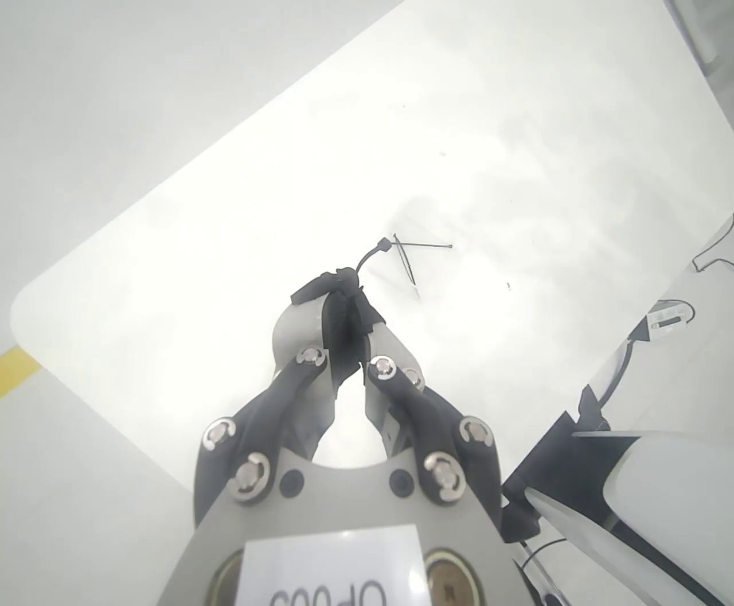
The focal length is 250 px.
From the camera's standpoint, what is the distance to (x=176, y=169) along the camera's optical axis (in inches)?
11.91

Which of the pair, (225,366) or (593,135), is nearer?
(225,366)

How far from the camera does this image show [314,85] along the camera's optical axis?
324mm

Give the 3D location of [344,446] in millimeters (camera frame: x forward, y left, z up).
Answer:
(332, 11, -188)

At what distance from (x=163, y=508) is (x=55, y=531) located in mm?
105

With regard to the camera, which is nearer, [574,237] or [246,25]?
[246,25]

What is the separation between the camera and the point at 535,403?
0.384m

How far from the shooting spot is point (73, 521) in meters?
0.279

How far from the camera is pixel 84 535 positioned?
0.919 ft

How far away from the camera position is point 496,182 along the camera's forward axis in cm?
36.9

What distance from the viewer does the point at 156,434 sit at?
0.966 feet

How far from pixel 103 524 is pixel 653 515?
0.650 m

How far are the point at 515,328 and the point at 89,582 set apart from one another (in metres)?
0.602

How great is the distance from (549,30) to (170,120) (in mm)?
548

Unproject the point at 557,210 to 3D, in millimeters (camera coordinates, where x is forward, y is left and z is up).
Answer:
(388, -310, 138)

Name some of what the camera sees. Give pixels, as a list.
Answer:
- thin black zip tie (384, 245)

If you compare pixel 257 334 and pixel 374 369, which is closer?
pixel 374 369

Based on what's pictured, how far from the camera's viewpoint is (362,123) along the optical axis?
13.17 inches
